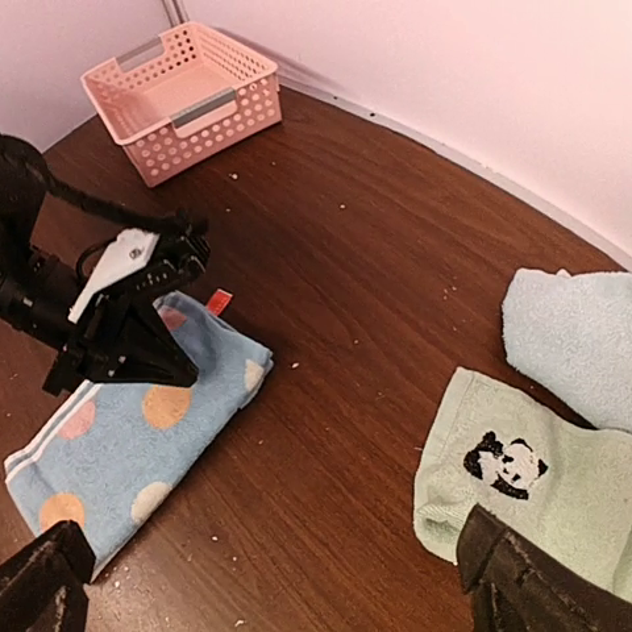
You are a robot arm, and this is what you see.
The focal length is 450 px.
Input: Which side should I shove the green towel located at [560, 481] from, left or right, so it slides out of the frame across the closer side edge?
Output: Left
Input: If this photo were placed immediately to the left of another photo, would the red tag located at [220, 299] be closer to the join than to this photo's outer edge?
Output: No
